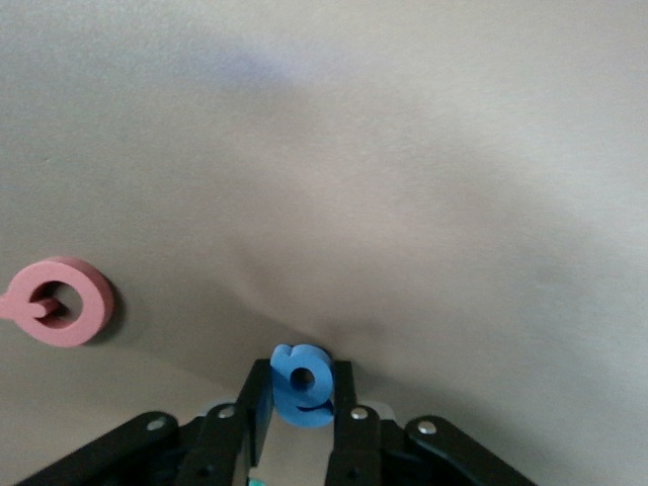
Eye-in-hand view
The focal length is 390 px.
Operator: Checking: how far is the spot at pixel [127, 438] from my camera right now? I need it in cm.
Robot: 10.3cm
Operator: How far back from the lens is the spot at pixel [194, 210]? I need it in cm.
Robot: 13.8cm
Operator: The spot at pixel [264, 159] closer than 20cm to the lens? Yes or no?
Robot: yes
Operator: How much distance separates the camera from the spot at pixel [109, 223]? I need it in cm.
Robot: 13.7cm
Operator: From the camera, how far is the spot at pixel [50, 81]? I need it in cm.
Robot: 12.4cm
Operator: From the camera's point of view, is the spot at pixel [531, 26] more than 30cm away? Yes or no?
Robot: no
